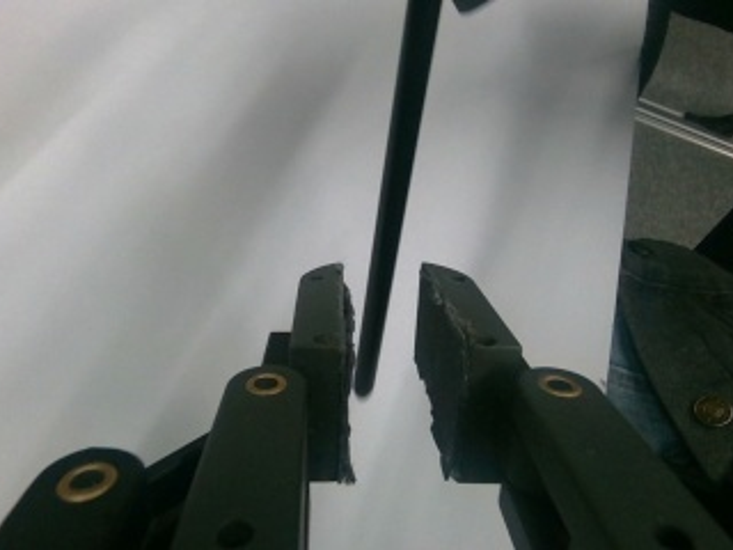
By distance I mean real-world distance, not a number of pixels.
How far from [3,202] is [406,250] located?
156 millimetres

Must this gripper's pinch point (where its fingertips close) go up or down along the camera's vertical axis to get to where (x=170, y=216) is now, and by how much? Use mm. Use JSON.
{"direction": "up", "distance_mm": 30}

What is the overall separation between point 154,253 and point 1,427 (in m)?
0.07

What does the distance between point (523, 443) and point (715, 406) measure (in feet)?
0.84

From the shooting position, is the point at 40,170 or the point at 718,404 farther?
the point at 718,404

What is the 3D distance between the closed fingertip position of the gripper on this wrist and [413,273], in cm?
8.4

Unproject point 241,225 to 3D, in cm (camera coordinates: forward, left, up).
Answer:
(19.3, 4.9, 1.9)

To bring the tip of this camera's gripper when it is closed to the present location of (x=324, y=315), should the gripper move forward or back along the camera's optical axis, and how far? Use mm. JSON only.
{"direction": "back", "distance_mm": 25}

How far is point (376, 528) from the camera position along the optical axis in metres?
0.15

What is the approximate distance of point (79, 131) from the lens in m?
0.20

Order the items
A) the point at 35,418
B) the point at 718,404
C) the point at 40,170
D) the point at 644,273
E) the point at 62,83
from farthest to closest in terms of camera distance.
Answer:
the point at 644,273, the point at 718,404, the point at 62,83, the point at 40,170, the point at 35,418

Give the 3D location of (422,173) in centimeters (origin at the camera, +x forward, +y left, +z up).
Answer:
(22.0, -2.4, 4.5)

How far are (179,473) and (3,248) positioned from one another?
155 millimetres

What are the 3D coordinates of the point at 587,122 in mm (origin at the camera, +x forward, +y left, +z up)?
(252, -109, 76)

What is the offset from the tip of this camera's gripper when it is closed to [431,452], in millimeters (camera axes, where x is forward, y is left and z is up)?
(53, -18, -52)

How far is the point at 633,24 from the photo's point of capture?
11.68 inches

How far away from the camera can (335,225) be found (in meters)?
0.20

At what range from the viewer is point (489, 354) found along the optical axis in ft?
0.26

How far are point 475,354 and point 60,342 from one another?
146 mm

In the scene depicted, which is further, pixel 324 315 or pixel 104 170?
pixel 104 170

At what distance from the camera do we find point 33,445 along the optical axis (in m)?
0.15

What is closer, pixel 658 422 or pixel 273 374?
pixel 273 374

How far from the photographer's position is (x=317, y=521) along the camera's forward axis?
15.1cm

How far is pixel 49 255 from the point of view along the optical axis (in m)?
0.17

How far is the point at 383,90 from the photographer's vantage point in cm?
23.9

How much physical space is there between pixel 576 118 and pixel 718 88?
1.15 m

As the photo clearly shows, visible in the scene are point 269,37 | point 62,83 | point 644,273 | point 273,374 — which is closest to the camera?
point 273,374
